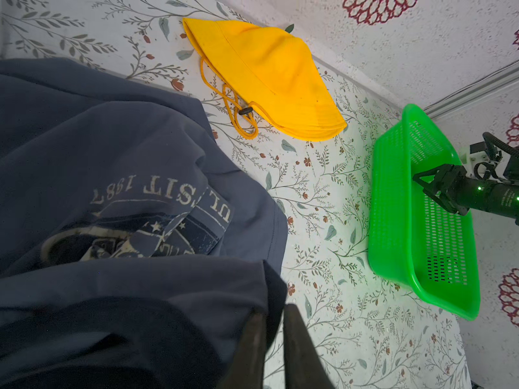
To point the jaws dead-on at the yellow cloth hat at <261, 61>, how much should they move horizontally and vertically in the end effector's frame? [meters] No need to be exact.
0.02 meters left; 0.11 meters up.
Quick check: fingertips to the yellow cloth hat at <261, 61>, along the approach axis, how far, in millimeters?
333 millimeters.
